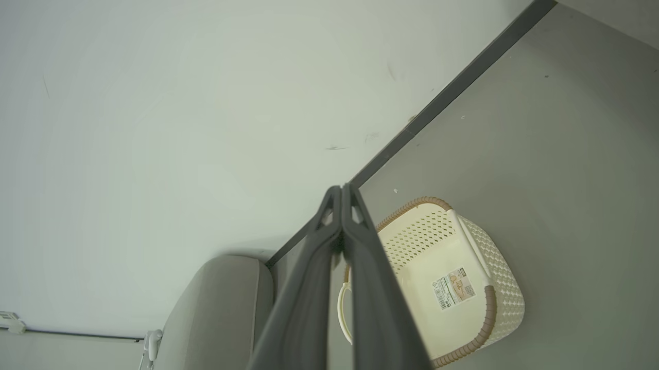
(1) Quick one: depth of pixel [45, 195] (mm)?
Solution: 734 mm
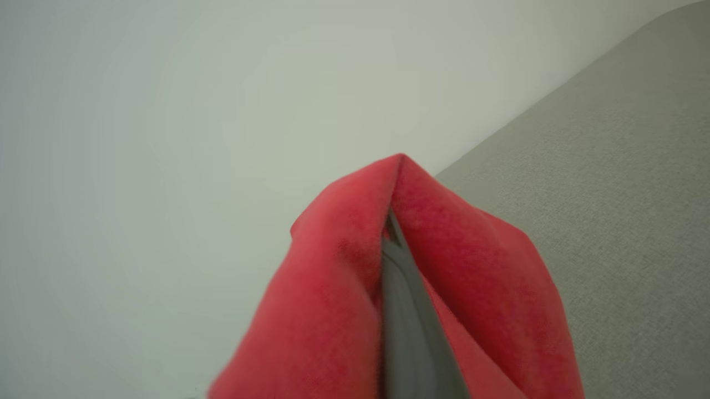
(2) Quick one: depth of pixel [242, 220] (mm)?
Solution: 547 mm
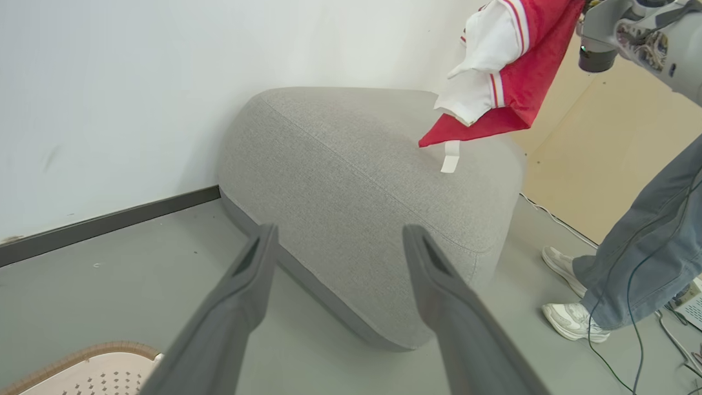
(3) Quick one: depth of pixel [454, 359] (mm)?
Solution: 68 mm
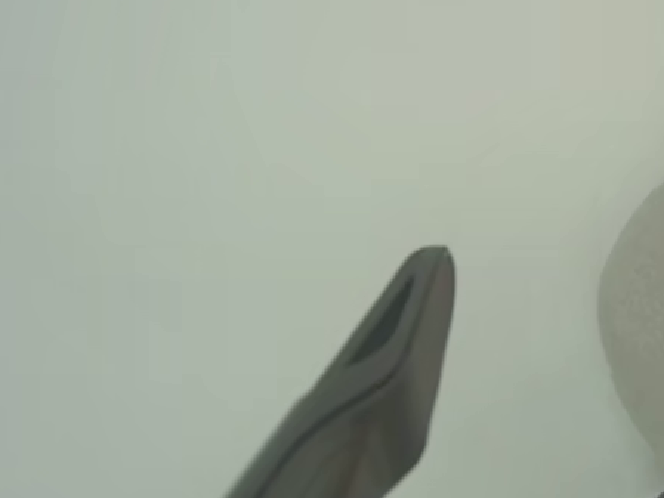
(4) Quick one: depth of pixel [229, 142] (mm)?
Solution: 452 mm
